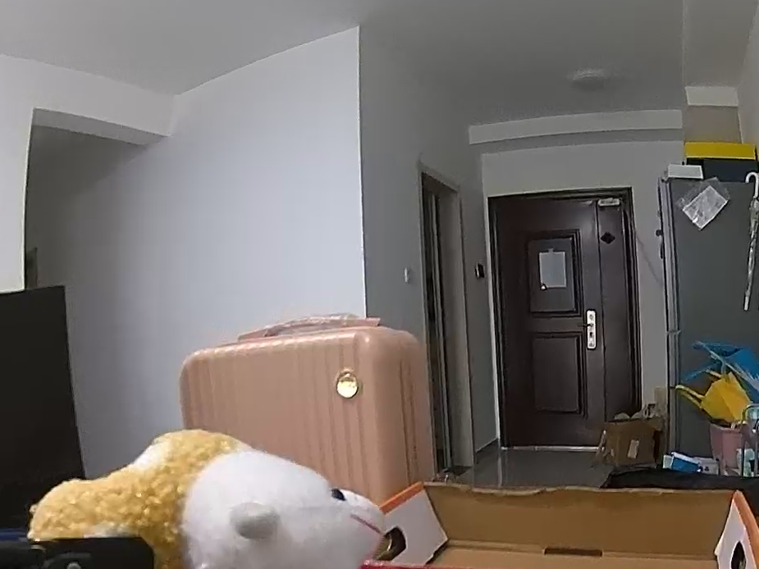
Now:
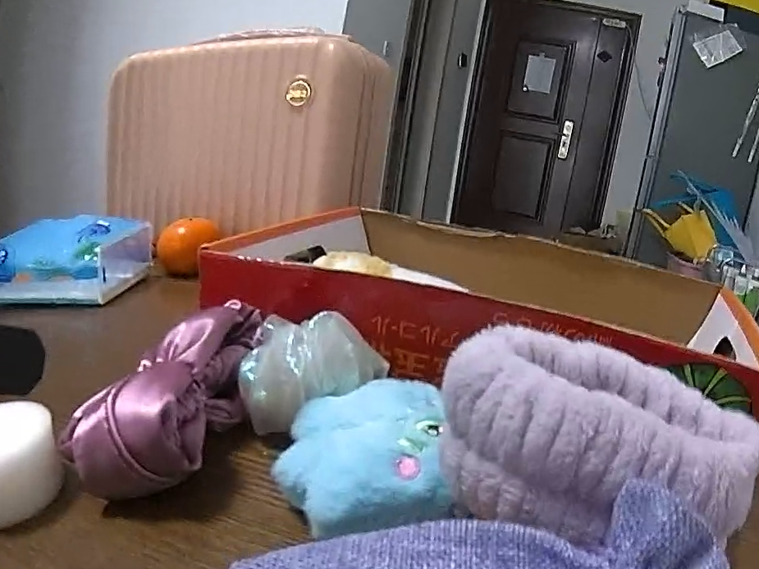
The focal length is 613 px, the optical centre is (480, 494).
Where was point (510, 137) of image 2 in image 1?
[539, 338]
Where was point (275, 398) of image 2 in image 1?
out of view
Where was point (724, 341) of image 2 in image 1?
[738, 547]
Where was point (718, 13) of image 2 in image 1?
[696, 171]
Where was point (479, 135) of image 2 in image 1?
[511, 342]
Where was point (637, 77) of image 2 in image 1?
[642, 251]
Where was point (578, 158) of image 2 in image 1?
[606, 344]
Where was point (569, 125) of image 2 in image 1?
[591, 314]
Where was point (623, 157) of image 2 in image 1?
[647, 333]
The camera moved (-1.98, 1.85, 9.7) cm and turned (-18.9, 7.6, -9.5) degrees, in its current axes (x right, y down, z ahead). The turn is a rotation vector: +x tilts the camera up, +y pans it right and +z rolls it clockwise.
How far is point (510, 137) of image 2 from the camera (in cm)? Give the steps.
Match in image 1: (539, 338)
Lens distortion: too large to triangulate
Depth by eye ≈ 406.2 cm
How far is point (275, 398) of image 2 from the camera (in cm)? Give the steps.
Match in image 1: out of view, so can't triangulate
Depth by eye ≈ 25.4 cm
